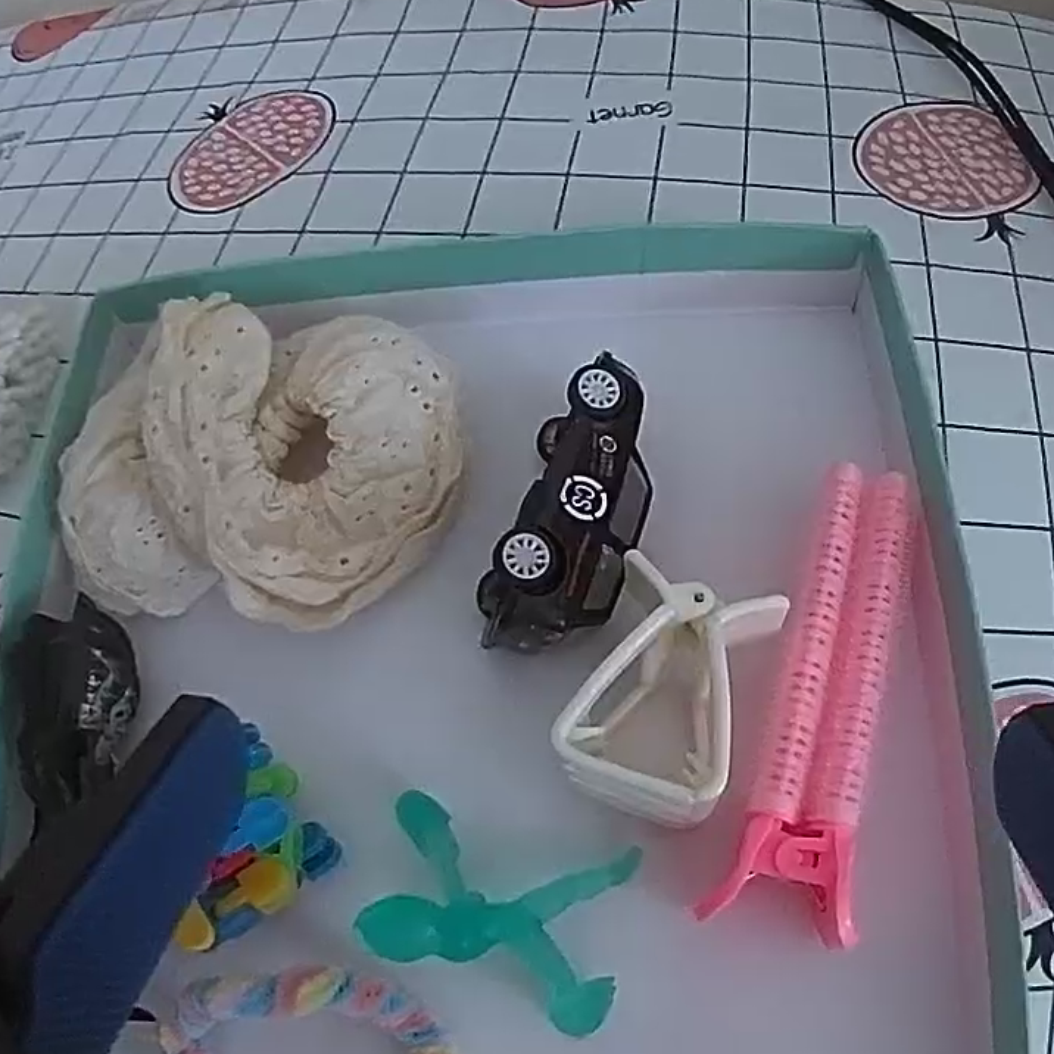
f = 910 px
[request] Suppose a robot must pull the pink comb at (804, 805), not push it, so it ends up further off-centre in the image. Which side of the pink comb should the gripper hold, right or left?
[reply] Right.
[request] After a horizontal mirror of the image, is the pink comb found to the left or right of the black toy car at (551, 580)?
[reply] Left.
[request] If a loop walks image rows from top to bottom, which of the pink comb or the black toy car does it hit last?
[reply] The pink comb.
